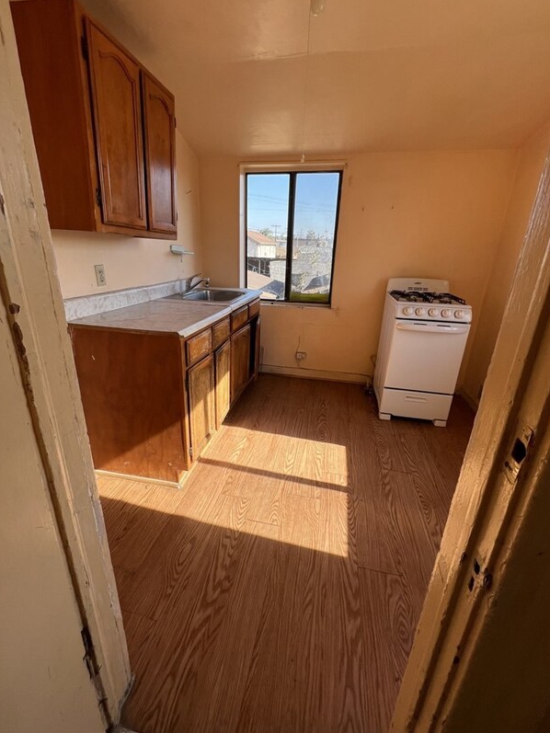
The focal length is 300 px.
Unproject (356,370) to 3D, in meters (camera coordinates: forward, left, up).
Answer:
(3.23, -0.86, -0.04)

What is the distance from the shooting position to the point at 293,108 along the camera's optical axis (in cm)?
214

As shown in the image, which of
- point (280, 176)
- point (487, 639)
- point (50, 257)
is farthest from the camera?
point (280, 176)

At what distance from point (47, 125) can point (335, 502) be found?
2.25m

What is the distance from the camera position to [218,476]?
186 cm

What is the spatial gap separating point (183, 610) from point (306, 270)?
2808mm

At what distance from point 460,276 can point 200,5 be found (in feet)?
8.61

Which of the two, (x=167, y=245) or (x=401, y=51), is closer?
(x=401, y=51)

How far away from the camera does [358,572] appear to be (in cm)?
134

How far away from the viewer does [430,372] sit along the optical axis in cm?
240

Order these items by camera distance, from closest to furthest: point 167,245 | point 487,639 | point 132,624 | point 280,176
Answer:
1. point 487,639
2. point 132,624
3. point 167,245
4. point 280,176

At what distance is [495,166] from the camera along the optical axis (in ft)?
8.08

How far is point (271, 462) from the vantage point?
2.02m

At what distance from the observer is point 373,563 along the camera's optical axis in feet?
4.55

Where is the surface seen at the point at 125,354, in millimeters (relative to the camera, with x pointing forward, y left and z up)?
(1539, 768, 63)

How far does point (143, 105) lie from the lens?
1550 mm

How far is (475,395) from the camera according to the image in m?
2.76

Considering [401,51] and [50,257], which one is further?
[401,51]

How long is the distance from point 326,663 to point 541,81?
315cm

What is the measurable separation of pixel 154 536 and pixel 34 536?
1.10m

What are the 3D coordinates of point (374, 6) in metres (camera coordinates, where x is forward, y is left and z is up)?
(1.38, -0.47, 1.69)

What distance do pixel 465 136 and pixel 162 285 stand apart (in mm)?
2635

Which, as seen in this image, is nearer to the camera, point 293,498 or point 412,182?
point 293,498
